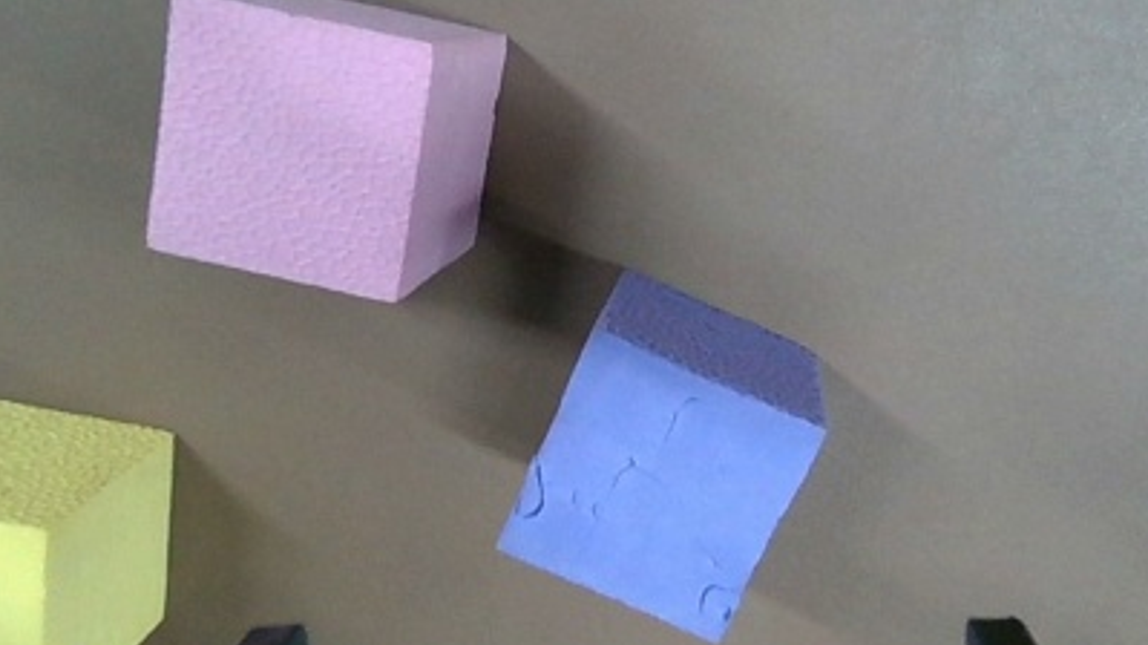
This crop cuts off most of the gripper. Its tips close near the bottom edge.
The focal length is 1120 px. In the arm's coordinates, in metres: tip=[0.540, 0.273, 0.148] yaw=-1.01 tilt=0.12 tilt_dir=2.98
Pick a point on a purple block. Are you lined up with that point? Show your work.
Purple block: at (666, 456)
Where the gripper would land: (694, 408)
Offset right in the image: about -0.006 m
Offset up in the image: about -0.012 m
Image right, in the arm's axes = (cos(yaw), sin(yaw)) = (cos(-1.01), sin(-1.01)) = (0.532, -0.847)
Image up, in the arm's axes = (-sin(yaw), cos(yaw)) = (0.847, 0.532)
Move = offset right * image right + offset up * image up = -0.006 * (0.532, -0.847) + (-0.012) * (0.847, 0.532) = (-0.013, -0.001) m
Goal = tip + move = (0.540, 0.273) + (-0.013, -0.001) = (0.527, 0.272) m
Length of the move = sqrt((-0.013)^2 + (-0.001)^2) = 0.013 m
Lined up (within 0.02 m)? 0.013 < 0.02, so yes
